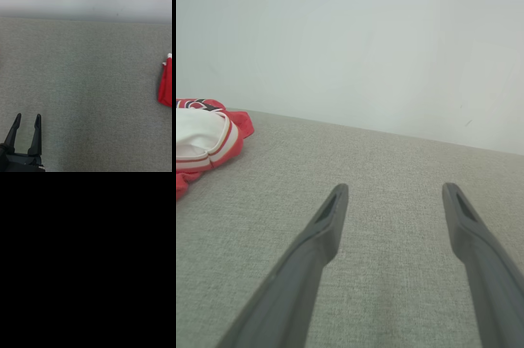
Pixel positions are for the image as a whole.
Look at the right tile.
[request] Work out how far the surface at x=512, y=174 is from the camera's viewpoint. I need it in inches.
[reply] Around 12.4 in
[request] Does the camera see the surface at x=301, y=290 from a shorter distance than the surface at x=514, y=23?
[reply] Yes
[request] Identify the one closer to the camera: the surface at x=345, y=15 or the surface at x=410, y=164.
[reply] The surface at x=410, y=164
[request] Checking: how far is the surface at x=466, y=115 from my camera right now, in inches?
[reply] Around 21.0 in
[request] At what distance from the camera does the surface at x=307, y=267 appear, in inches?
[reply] Around 2.8 in
